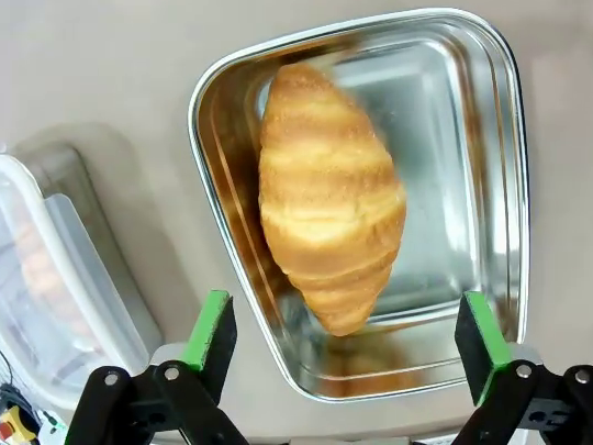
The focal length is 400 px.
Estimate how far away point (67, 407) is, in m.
0.217
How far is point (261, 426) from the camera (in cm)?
29.6
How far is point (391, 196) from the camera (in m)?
0.176
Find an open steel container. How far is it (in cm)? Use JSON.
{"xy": [477, 170], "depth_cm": 19.8}
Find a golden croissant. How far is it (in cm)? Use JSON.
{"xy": [331, 210], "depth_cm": 16.3}
